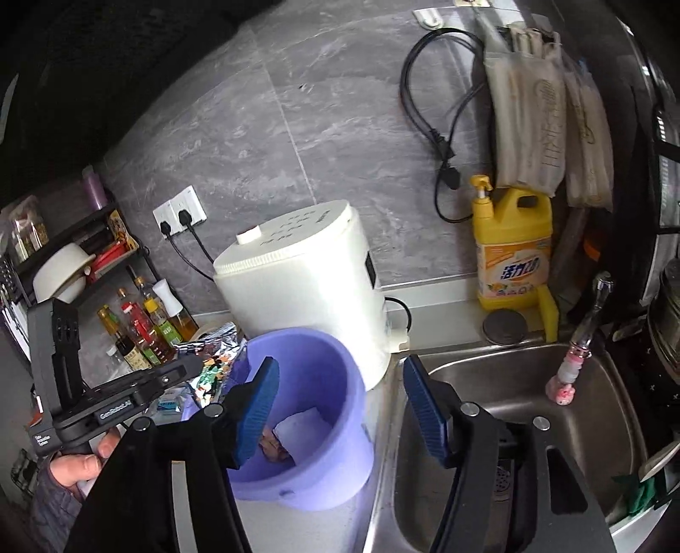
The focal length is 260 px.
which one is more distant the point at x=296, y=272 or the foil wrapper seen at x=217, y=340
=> The point at x=296, y=272 is the more distant one.
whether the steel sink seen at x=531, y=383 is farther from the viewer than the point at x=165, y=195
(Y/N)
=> N
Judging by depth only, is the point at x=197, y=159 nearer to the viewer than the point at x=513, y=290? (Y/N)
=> N
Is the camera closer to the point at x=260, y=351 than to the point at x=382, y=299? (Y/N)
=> Y
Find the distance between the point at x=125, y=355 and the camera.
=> 545 millimetres or so.
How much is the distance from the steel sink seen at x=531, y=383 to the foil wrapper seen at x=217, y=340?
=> Close to 502 millimetres.
